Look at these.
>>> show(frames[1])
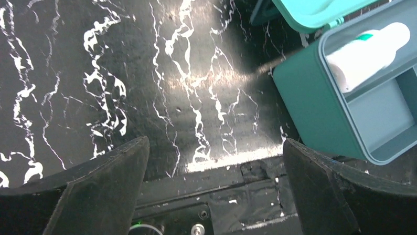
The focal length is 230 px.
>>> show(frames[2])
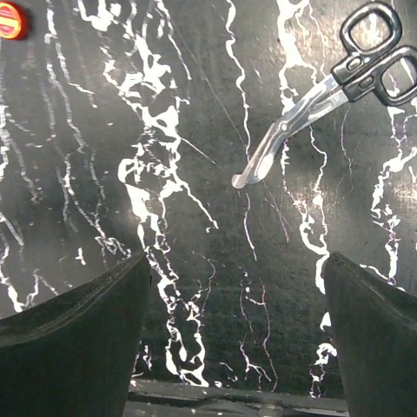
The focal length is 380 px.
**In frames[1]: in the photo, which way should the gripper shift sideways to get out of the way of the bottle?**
left

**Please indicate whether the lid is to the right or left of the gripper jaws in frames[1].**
right

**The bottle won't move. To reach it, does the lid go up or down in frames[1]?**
down

